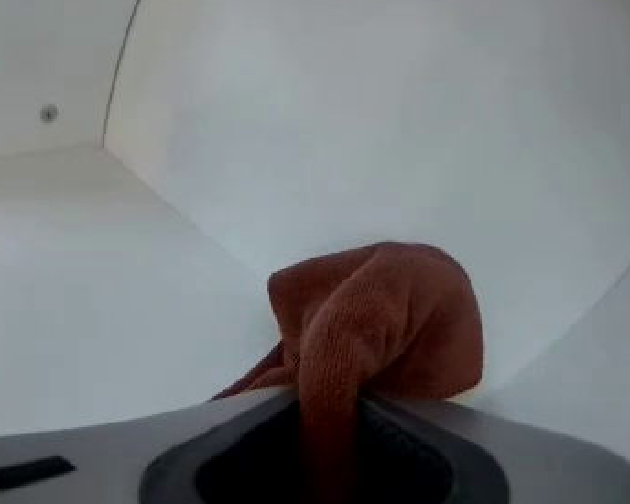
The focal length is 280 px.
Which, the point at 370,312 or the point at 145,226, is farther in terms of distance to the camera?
the point at 145,226

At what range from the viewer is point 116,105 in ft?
0.667

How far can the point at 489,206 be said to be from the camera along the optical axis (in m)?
0.118

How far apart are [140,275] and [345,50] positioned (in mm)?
172

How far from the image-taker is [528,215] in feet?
0.366

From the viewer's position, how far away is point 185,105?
17.2 cm

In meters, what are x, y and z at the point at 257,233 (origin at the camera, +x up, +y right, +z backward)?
(0.012, -0.038, -0.179)

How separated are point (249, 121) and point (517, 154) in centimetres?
14.7

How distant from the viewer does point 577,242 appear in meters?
0.104

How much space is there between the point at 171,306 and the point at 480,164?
0.180 meters

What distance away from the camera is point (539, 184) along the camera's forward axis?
10.5 centimetres

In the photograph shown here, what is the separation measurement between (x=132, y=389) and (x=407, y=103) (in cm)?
18.6

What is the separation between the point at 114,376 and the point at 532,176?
21.5 centimetres

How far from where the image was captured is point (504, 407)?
0.122m

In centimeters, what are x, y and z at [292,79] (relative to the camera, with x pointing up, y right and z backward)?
(9.6, -1.3, -13.9)

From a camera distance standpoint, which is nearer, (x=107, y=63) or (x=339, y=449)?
(x=339, y=449)

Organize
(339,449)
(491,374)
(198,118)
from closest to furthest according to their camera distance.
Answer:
1. (339,449)
2. (491,374)
3. (198,118)

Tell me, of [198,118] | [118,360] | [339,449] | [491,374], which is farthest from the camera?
[198,118]

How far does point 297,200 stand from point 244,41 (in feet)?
0.344

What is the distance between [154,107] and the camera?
0.185m

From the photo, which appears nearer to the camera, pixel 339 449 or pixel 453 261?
pixel 339 449

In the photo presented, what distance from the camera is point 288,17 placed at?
0.418ft

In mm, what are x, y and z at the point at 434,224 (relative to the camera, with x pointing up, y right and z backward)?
(14, 61, -132)
